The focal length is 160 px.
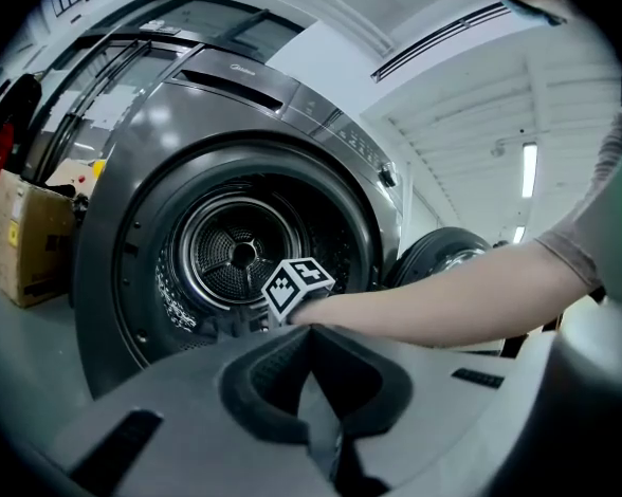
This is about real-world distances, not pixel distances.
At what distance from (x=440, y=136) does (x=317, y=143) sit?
8.675 feet

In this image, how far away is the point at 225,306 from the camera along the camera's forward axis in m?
0.60

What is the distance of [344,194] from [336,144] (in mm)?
94

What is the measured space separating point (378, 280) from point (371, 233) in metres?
0.11

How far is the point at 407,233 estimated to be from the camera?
218.5 centimetres

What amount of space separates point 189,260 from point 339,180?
598mm

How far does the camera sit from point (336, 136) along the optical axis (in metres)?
0.26

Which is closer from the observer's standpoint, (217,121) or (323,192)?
(217,121)

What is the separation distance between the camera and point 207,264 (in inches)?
22.56

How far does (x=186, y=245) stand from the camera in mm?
509

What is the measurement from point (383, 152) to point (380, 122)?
2.03 metres

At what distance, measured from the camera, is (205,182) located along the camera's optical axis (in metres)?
0.18

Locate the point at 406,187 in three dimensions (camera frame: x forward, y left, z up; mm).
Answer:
(2065, -1411, 894)

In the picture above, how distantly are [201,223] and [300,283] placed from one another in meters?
0.55

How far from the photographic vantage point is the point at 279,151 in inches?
8.75

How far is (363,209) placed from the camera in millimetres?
321

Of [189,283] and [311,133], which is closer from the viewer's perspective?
[311,133]

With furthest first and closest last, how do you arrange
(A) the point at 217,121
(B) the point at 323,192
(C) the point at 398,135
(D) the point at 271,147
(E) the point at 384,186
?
(C) the point at 398,135, (E) the point at 384,186, (B) the point at 323,192, (D) the point at 271,147, (A) the point at 217,121

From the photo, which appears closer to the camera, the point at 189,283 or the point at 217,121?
the point at 217,121

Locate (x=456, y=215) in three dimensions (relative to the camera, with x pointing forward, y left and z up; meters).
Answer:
(3.281, -3.795, 0.861)

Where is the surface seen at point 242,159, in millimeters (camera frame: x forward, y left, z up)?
(197, 96, 126)

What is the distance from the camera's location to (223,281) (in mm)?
606

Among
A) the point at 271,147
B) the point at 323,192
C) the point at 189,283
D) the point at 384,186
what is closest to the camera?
the point at 271,147
